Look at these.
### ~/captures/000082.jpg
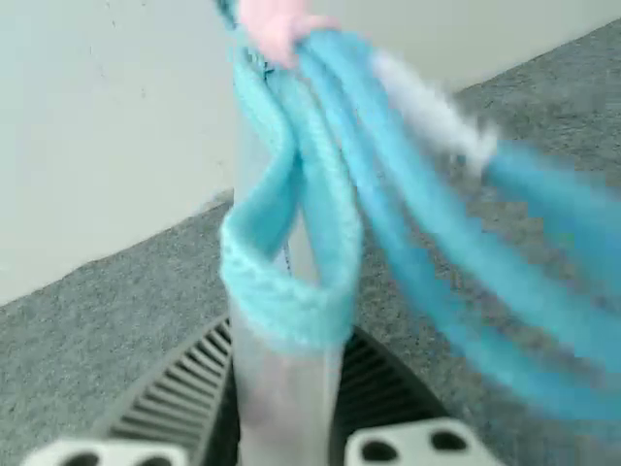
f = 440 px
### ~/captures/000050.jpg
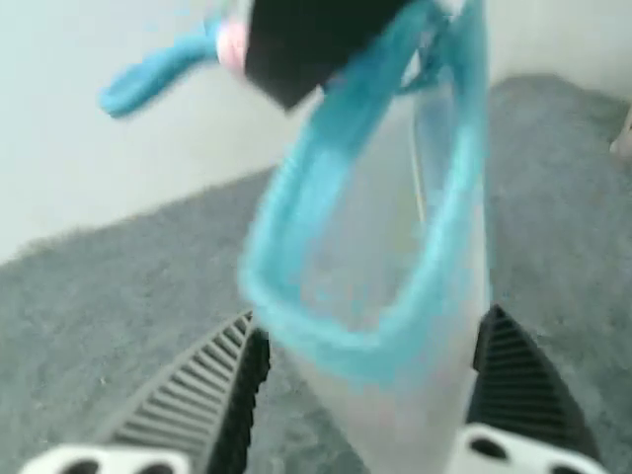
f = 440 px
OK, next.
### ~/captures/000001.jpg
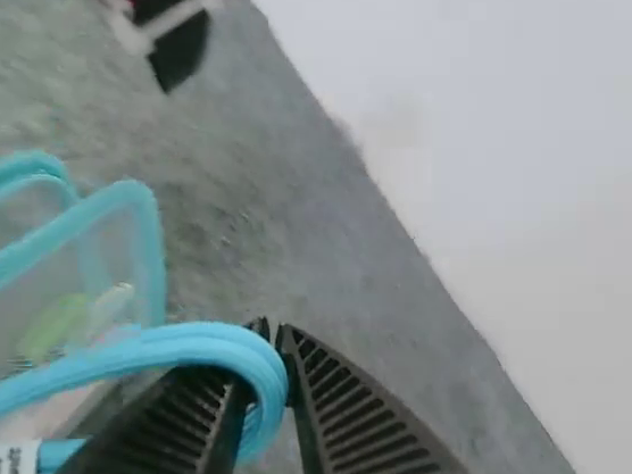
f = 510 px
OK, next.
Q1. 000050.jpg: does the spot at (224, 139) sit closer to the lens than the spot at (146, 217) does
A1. No.

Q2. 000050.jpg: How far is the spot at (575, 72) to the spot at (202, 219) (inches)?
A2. Approx. 20.0 in.

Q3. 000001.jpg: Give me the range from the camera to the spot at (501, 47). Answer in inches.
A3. Approx. 17.0 in.

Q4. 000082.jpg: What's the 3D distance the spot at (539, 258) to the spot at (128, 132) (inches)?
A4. Approx. 14.0 in.

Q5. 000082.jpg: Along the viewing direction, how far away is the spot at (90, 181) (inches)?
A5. Approx. 16.6 in.

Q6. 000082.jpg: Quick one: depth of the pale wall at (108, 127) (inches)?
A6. Approx. 15.8 in.

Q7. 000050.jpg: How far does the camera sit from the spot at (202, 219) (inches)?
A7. Approx. 15.0 in.

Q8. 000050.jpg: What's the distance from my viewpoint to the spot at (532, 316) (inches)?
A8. Approx. 11.1 in.

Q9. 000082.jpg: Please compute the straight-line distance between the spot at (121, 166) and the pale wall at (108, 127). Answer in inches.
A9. Approx. 1.6 in.

